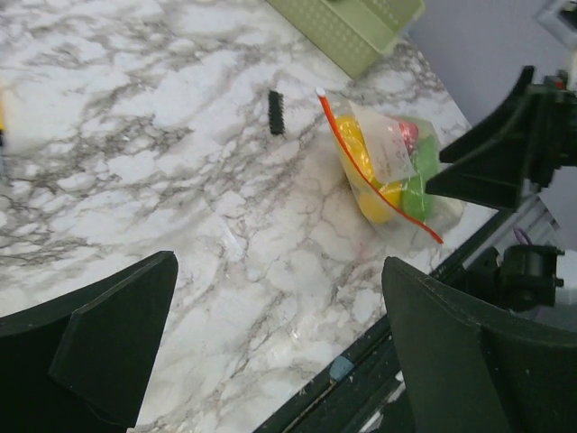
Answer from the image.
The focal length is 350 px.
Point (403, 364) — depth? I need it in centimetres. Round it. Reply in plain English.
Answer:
Relative to the camera, point (403, 364) sits at a depth of 12 cm.
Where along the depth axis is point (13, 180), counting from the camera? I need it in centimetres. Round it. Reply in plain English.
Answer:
Point (13, 180) has a depth from the camera of 40 cm.
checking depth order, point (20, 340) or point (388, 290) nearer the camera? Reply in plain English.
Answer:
Point (20, 340) and point (388, 290) differ in depth, and the closer of them is point (20, 340).
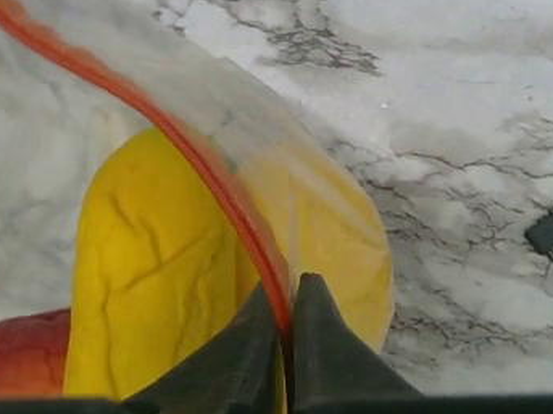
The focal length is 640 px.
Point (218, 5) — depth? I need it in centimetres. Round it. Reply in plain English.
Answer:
Relative to the camera, point (218, 5) sits at a depth of 38 cm.
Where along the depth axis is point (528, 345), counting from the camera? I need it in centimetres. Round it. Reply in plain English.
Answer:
Point (528, 345) has a depth from the camera of 32 cm.
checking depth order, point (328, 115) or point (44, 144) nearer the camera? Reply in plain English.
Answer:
Point (328, 115) and point (44, 144) differ in depth, and the closer of them is point (328, 115).
